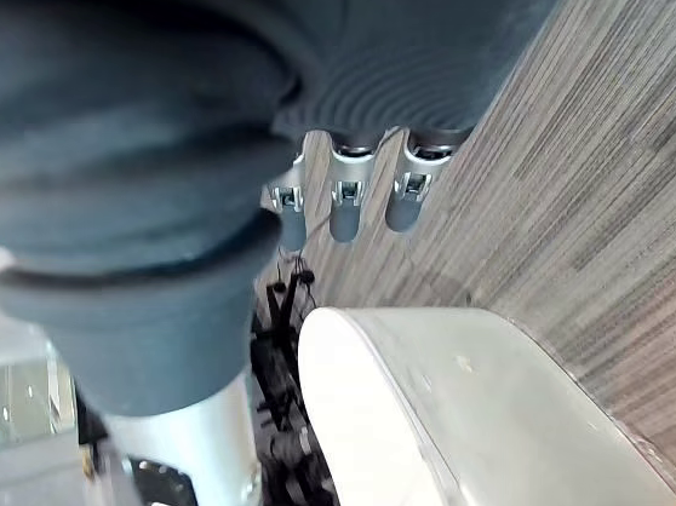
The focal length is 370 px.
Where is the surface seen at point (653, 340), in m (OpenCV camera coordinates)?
(0.491, 0.138, 0.577)

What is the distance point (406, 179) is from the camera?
0.148 metres

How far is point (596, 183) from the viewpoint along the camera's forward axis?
0.619 meters

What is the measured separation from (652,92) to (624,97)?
35 mm

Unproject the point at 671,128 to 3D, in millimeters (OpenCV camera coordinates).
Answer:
(466, -173, 531)

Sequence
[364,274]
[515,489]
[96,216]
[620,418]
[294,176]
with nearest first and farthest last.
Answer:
[96,216] < [294,176] < [515,489] < [620,418] < [364,274]

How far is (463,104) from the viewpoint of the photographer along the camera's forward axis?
0.265 ft

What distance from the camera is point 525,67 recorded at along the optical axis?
0.692 m

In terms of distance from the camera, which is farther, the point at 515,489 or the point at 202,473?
the point at 515,489

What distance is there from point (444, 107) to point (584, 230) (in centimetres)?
69.0

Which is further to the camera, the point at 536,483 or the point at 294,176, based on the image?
the point at 536,483

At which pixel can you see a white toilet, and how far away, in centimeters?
(456, 429), 48.5 centimeters

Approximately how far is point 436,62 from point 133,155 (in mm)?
54

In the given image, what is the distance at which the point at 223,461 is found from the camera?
0.061m

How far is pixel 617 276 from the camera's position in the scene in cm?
61.0

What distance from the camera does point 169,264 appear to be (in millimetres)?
48

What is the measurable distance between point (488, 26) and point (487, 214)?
0.788 meters

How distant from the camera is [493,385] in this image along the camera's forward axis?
57.2cm
